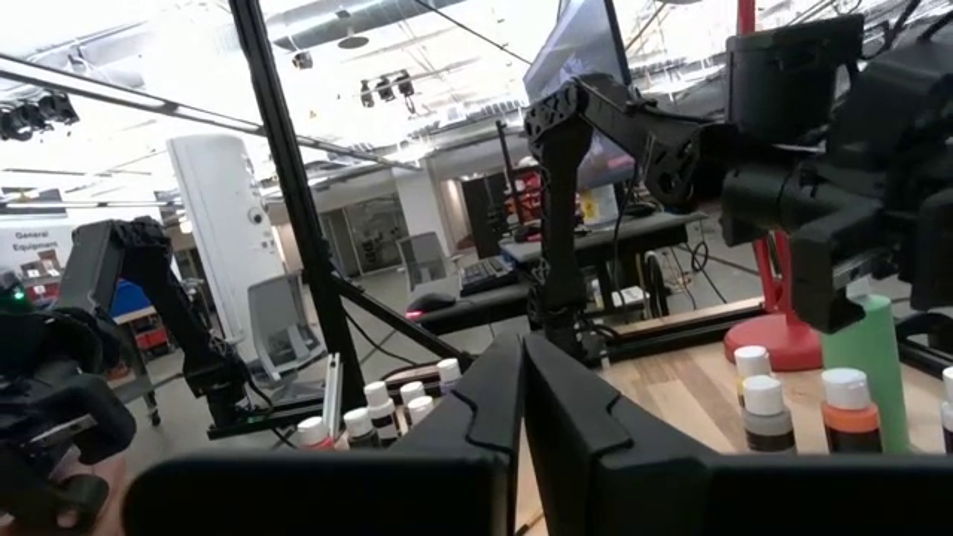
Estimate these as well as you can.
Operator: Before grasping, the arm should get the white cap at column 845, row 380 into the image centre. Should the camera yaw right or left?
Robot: right
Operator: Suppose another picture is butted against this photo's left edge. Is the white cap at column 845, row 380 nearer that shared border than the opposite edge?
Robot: no
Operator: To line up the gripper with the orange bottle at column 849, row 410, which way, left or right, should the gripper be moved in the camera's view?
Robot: right
